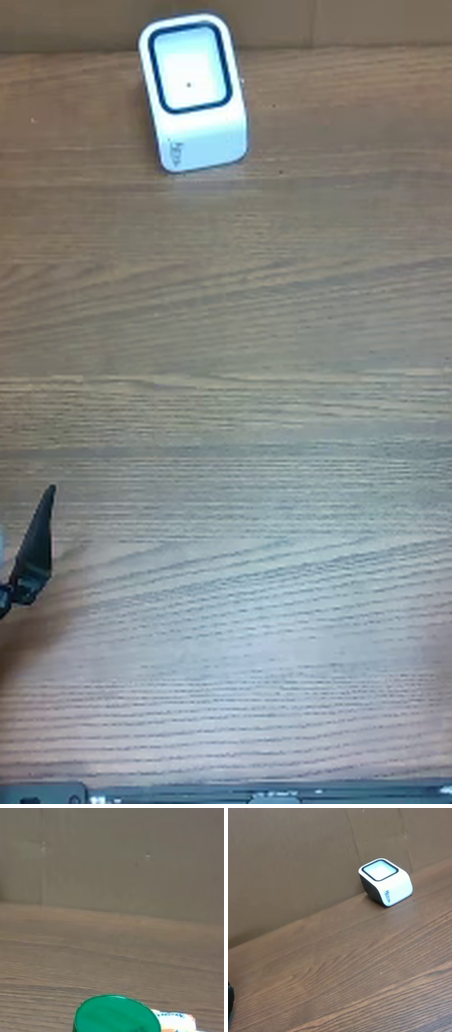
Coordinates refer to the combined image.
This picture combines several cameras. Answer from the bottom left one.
Distance between pixel (12, 820) and pixel (54, 895) please
Answer in inches. About 6.4in, straight-line.
Determine whether pixel (12, 820) is located at a distance greater than 30in from the camera. No
Taking depth into account, what's the distance between pixel (218, 891) and pixel (210, 841)? Answer in inches. About 3.5in apart.
Please report the distance between the lens and pixel (25, 914). Answer in inches. Roughly 23.1in from the viewpoint.
How far into the scene is pixel (54, 895), counting from the camera? Answer in inches. Its depth is about 24.7in.
